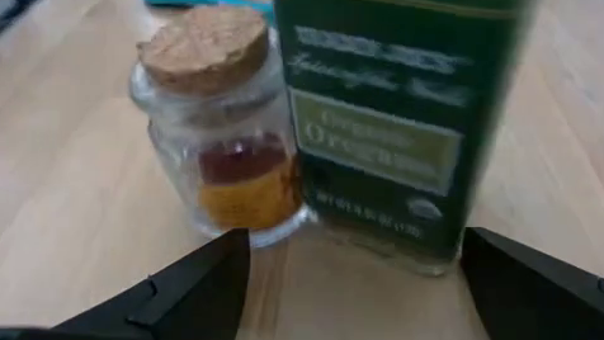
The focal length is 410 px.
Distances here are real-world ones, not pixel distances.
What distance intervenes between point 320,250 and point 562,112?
96 millimetres

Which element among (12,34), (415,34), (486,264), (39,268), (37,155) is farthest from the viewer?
(12,34)

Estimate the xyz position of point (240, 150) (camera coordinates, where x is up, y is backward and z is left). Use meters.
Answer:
(0.004, -0.091, 0.014)

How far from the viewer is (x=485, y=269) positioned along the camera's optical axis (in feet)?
0.304

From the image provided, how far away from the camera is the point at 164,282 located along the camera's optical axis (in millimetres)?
74

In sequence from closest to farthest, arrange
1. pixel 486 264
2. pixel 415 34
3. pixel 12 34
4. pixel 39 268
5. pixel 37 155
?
pixel 415 34 < pixel 486 264 < pixel 39 268 < pixel 37 155 < pixel 12 34

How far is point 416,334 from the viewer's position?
0.302 feet

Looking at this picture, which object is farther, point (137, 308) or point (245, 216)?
point (245, 216)

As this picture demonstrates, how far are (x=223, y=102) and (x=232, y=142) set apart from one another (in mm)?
10

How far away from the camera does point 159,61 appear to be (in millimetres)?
83

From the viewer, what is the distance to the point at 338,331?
9.5 cm

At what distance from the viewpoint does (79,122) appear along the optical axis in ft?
0.523

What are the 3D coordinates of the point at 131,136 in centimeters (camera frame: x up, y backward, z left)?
(1.2, -15.0, 6.2)

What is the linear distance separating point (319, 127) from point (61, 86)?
0.469 ft

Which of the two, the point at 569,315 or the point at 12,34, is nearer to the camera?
the point at 569,315

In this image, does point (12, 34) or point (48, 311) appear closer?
point (48, 311)

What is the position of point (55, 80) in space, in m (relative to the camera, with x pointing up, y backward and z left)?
(0.039, -0.182, 0.108)

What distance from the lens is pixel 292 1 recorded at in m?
0.069

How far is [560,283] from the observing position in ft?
0.231

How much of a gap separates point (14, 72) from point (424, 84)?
19.8 centimetres

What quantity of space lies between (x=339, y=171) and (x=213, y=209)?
0.034 meters

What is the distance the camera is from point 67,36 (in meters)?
0.209

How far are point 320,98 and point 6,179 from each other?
0.123m
